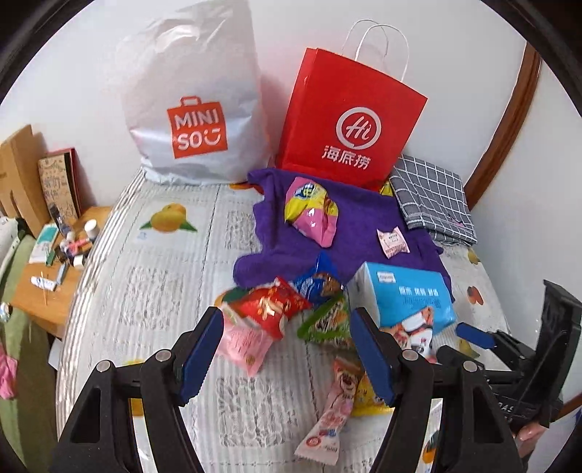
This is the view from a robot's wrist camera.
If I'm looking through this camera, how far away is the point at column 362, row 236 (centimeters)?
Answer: 38.4 centimeters
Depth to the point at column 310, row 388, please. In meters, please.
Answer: 0.207 meters
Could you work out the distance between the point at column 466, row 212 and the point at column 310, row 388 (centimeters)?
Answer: 68.1 centimeters
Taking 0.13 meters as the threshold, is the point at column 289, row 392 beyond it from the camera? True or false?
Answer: true
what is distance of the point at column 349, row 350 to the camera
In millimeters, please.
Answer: 246 millimeters
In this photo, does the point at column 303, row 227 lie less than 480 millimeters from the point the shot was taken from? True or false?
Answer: true
